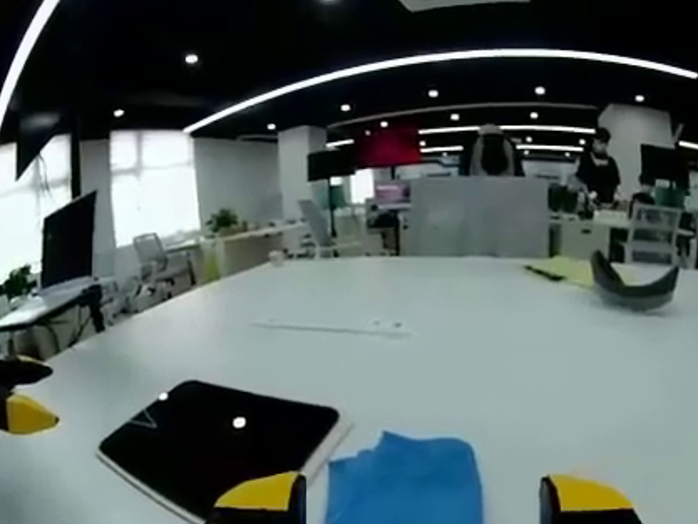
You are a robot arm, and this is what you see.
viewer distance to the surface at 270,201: 681 centimeters
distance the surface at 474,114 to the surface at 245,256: 461 centimeters
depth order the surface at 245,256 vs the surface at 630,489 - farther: the surface at 245,256
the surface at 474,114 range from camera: 571 centimeters
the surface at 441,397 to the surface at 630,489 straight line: 20 centimeters
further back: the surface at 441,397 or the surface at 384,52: the surface at 384,52
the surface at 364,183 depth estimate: 599 centimeters
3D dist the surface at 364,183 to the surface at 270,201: 198 centimeters
